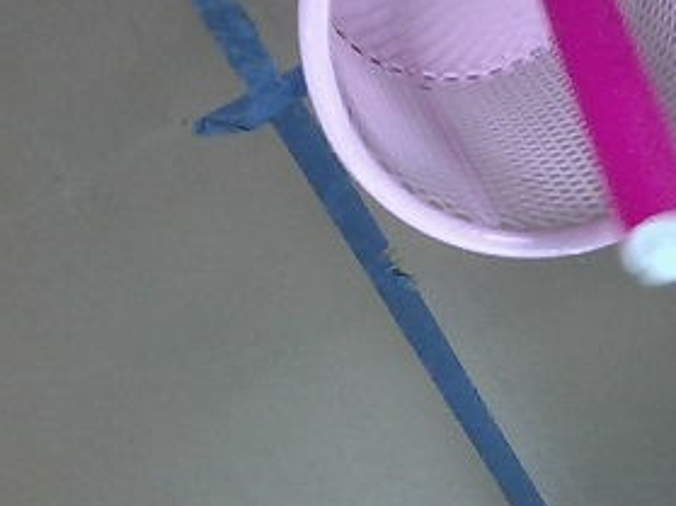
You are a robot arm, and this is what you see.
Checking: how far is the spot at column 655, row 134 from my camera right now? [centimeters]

19.0cm.

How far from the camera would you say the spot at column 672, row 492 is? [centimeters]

37.6cm.

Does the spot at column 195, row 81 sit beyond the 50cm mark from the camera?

No.

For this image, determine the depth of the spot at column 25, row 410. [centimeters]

33.0cm.

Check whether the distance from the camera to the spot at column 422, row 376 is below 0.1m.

No.

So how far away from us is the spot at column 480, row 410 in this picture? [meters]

0.349m.

